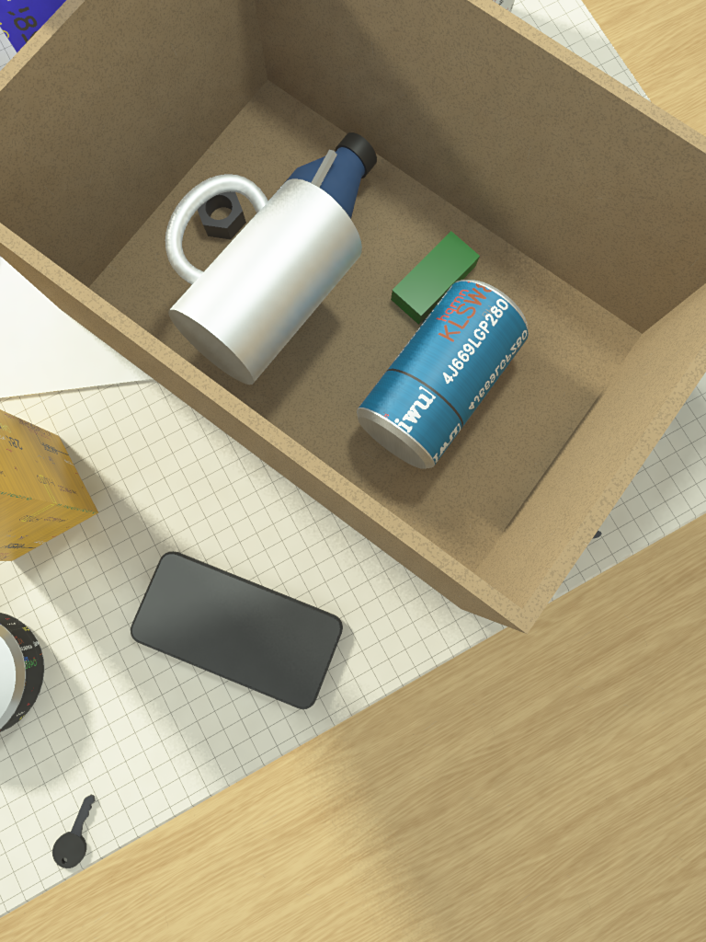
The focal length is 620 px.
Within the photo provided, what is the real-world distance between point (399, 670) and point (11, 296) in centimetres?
41.0

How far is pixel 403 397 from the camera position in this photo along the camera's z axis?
15.87 inches

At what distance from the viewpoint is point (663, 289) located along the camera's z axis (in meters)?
0.422

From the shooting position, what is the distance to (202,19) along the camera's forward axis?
0.409 m

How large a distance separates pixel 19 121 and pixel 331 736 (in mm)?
931

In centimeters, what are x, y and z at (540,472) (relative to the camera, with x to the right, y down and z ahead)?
(13.9, 0.1, 46.2)

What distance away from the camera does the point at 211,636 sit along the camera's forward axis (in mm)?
440

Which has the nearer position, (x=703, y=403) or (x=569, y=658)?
(x=703, y=403)

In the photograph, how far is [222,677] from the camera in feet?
1.434

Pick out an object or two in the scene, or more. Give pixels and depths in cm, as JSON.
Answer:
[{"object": "phone", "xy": [237, 629], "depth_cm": 44.1}, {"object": "block", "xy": [434, 277], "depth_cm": 46.6}]

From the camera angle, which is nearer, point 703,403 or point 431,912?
point 703,403

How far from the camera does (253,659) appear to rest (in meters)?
0.438

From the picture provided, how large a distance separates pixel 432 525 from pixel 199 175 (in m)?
0.332

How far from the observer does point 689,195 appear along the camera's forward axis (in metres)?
0.346

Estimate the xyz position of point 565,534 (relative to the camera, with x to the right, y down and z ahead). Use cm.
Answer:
(10.3, 3.1, 30.0)

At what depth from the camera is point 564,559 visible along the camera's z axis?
286mm

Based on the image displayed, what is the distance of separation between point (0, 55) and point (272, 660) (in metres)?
0.540

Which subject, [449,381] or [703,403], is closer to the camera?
[449,381]
